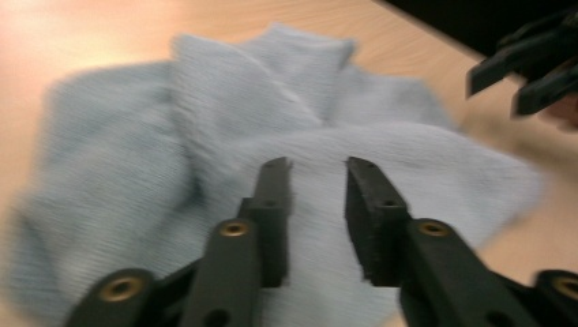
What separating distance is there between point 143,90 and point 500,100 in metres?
0.451

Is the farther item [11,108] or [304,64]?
[304,64]

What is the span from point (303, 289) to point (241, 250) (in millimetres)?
115

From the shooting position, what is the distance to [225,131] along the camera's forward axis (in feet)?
0.661

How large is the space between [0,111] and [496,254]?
1.194 feet

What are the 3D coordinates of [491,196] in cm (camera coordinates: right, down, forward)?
(17.4, 2.8, 25.3)

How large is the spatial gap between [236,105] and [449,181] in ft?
0.618

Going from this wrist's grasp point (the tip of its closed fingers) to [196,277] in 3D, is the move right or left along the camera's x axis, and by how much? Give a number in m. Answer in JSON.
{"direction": "left", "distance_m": 0.027}

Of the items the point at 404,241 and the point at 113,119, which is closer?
the point at 404,241

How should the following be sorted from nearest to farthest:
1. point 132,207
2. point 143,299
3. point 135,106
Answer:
point 143,299 → point 132,207 → point 135,106

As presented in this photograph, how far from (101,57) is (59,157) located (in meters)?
0.117

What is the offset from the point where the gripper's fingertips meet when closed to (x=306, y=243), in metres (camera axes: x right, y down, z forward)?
(0.001, 0.041, 0.068)

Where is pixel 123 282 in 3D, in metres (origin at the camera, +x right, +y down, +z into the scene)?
(-0.034, 0.025, 0.061)

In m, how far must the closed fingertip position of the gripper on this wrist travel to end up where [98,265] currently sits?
0.100

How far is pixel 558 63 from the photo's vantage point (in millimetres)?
263

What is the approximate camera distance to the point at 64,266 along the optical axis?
126mm

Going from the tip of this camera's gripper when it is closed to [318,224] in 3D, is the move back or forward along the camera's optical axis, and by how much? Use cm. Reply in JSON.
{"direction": "forward", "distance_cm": 7.6}

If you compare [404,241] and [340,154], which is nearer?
[404,241]

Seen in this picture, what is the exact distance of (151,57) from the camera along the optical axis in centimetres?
26.6

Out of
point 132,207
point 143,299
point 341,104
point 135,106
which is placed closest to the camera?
point 143,299

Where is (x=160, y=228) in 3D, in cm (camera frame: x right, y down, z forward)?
(-7.2, 3.6, 16.5)

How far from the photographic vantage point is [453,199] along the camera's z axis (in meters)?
0.248

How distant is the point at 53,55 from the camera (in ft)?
0.774

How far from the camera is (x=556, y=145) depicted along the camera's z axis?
371 mm

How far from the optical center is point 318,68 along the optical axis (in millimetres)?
302

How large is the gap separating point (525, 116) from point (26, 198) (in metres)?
0.335

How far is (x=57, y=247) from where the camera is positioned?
0.133 m
